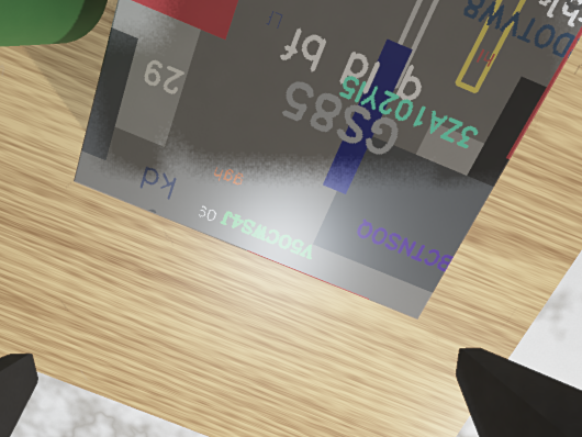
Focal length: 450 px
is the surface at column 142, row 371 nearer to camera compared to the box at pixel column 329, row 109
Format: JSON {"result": false}
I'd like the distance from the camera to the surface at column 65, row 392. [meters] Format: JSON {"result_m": 0.230}
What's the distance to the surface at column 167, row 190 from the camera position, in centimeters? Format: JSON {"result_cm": 16.2}
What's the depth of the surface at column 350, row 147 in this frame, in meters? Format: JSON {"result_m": 0.154}
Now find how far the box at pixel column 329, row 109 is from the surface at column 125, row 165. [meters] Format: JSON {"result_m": 0.075}
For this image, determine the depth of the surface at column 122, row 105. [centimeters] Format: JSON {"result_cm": 15.4}
